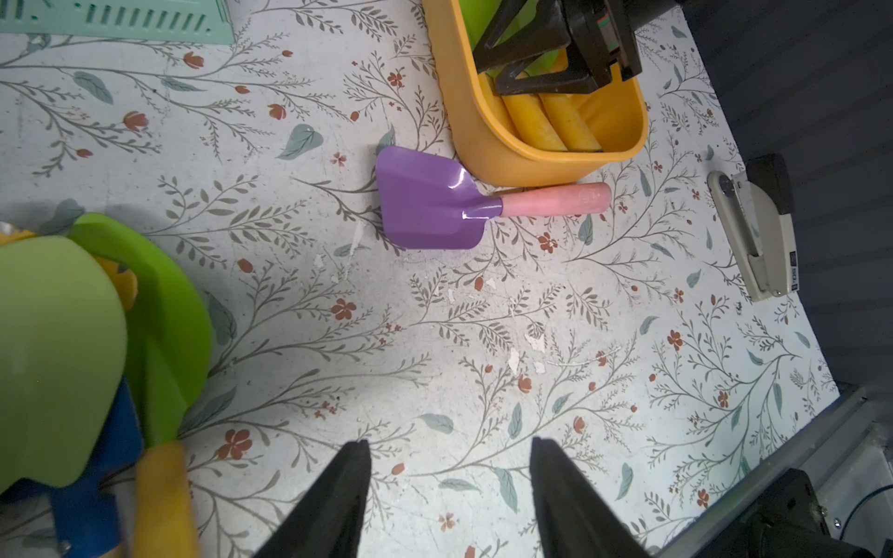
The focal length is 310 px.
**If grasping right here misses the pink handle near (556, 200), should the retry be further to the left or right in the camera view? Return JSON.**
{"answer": "right"}

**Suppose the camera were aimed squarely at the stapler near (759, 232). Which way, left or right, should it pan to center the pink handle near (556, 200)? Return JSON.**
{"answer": "left"}

